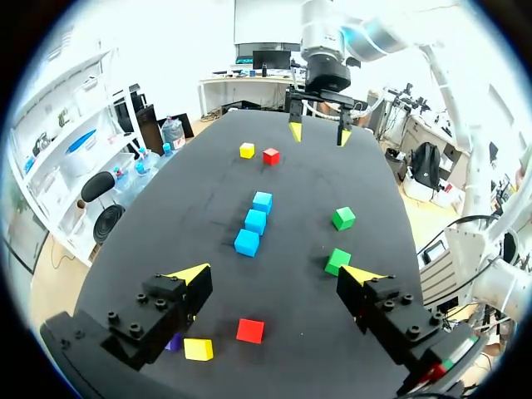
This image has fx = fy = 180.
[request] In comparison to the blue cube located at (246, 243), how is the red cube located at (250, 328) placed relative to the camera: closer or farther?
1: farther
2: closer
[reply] 2
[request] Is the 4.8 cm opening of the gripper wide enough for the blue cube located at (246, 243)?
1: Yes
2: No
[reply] 1
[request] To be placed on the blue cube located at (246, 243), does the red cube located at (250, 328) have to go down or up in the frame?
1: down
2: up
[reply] 2
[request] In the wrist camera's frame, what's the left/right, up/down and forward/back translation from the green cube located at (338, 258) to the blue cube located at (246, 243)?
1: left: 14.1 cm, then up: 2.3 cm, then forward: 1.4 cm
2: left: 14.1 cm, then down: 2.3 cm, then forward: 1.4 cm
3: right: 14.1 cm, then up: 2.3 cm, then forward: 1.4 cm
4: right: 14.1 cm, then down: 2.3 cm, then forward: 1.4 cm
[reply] 1
